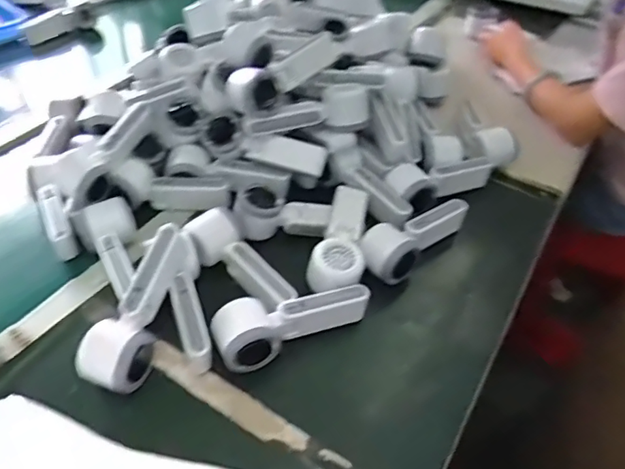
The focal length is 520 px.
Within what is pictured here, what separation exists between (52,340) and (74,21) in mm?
833

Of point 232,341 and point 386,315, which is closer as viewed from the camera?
point 232,341

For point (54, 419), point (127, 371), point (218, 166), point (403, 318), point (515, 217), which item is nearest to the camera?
point (54, 419)

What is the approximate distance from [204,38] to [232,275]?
38.5 centimetres

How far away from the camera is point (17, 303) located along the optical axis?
0.586 m

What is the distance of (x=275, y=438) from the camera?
483 millimetres

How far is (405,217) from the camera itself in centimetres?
67.2

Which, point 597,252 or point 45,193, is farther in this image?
point 597,252

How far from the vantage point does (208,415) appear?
0.496 metres

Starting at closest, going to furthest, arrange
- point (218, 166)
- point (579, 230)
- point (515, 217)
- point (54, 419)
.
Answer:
point (54, 419)
point (218, 166)
point (515, 217)
point (579, 230)

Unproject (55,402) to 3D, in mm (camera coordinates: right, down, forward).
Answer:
(-245, 160, 481)

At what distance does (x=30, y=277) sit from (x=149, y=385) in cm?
22.6

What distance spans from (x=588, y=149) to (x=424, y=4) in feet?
1.897

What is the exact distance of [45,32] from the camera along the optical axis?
1081 millimetres

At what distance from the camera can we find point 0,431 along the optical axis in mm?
397

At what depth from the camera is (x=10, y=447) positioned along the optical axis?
39.1 cm

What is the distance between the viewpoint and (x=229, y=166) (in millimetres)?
706

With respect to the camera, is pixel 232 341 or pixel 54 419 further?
pixel 232 341

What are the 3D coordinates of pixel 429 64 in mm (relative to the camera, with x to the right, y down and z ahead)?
(196, -286, 888)

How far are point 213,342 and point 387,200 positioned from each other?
29.4 cm

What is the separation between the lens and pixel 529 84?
0.912 meters

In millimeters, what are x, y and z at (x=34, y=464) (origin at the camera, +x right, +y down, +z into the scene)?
(-215, 178, 389)

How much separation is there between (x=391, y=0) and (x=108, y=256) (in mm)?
1070
